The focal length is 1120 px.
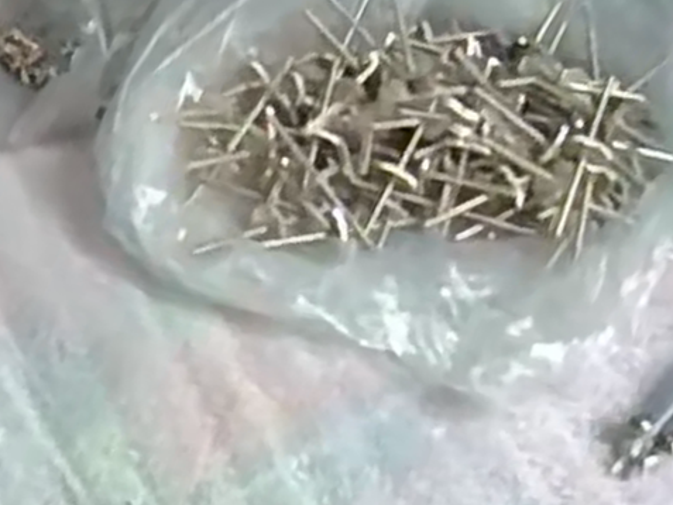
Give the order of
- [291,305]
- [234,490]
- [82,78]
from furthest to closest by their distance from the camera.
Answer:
[82,78] → [291,305] → [234,490]

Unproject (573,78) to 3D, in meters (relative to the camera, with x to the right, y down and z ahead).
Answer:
(0.080, -0.059, 0.380)

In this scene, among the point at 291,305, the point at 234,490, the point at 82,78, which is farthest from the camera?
the point at 82,78

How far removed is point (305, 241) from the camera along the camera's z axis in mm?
351

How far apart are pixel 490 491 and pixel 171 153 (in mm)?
148

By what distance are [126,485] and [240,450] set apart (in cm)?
3.2

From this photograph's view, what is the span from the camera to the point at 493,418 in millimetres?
312

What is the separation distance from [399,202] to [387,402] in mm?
76

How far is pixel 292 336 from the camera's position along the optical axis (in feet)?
1.08

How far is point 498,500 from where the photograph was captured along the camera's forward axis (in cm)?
29.5

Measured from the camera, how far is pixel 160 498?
292 millimetres

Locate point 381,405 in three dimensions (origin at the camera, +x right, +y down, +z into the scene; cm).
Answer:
(1.3, 4.3, 31.7)

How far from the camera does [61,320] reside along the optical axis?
33.5 centimetres

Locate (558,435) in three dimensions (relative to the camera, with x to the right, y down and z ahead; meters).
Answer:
(0.061, 0.051, 0.314)

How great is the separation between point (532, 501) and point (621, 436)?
3.5 cm

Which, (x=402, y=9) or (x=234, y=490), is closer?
(x=234, y=490)

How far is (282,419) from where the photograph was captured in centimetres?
31.1

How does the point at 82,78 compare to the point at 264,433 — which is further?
the point at 82,78

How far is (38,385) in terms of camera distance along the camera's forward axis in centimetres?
31.9

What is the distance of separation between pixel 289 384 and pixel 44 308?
0.08 meters

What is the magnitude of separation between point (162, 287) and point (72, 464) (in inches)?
2.49

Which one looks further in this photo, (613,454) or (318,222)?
(318,222)

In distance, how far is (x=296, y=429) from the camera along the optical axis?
1.015 feet
